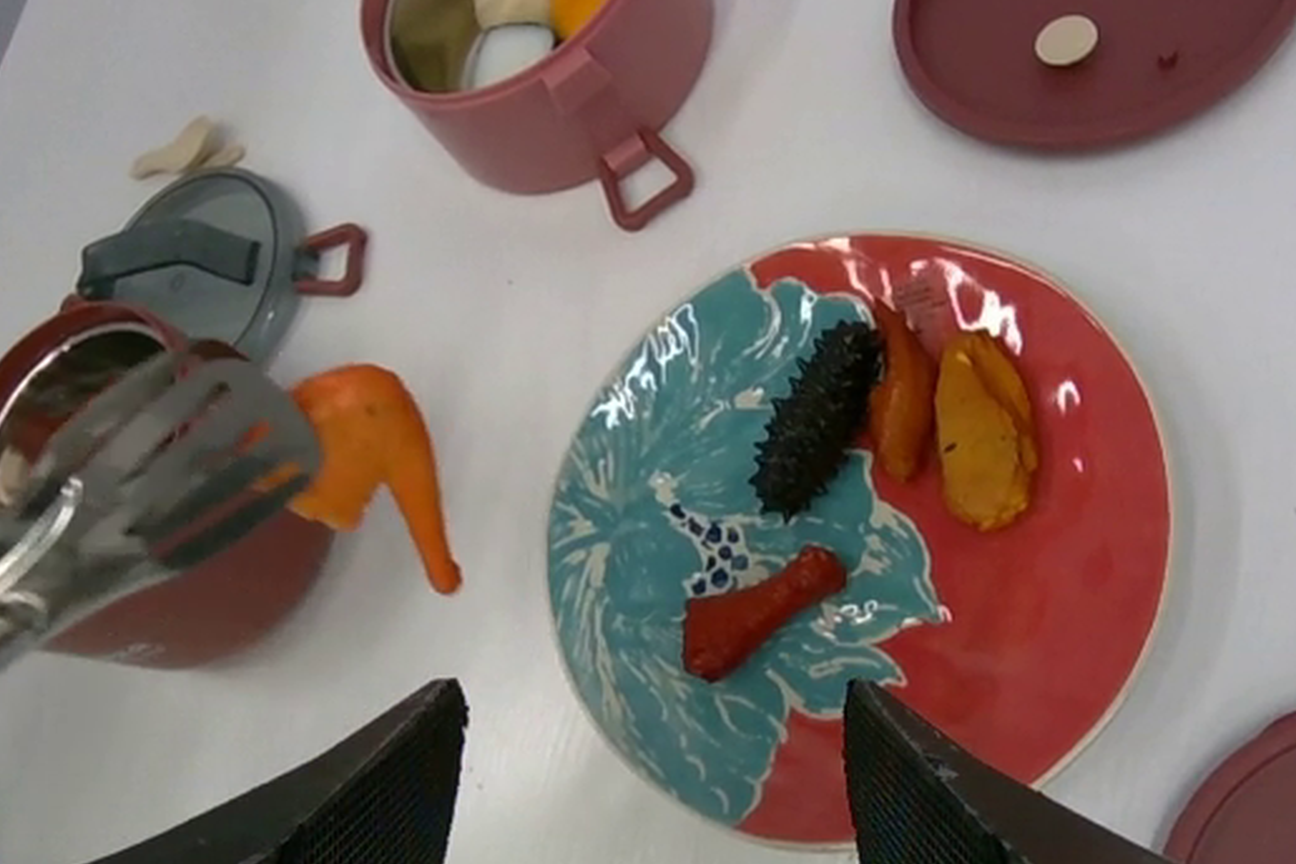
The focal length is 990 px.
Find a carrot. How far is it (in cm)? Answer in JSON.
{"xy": [360, 408], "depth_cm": 26.6}
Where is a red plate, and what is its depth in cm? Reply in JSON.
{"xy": [1053, 596], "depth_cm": 30.5}
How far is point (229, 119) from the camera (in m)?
0.561
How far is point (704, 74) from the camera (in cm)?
43.5
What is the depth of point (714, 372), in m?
0.374
